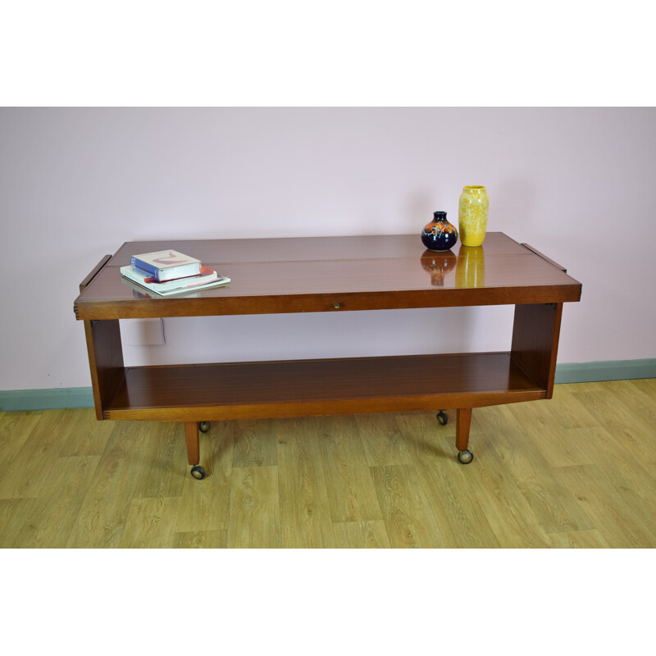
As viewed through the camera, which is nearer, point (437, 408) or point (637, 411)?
point (437, 408)

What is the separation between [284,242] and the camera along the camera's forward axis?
8.30 feet

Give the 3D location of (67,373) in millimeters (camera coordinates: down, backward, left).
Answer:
(185, -2738, 1057)

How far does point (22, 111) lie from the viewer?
93.0 inches

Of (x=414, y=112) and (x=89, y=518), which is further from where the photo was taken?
(x=414, y=112)

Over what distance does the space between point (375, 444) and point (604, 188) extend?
1378 mm

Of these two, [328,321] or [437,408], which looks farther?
[328,321]

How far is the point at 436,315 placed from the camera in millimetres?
2758

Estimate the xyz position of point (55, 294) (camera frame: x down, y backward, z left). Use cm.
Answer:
(-13, -261, 106)

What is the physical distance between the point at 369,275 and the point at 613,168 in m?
1.23

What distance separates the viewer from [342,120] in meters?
2.48

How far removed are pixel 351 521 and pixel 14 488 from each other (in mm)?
1129

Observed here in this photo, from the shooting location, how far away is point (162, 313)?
6.44 ft

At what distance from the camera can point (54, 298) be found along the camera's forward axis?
8.59 feet

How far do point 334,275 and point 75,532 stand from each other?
1113 mm

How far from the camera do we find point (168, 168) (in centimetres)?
248

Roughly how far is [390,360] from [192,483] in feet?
2.76

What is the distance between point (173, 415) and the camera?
7.11 feet

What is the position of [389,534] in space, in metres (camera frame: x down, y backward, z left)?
(0.62, -2.02, -0.18)

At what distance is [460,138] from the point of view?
2.55 metres

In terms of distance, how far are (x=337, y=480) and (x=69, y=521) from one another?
0.86 m
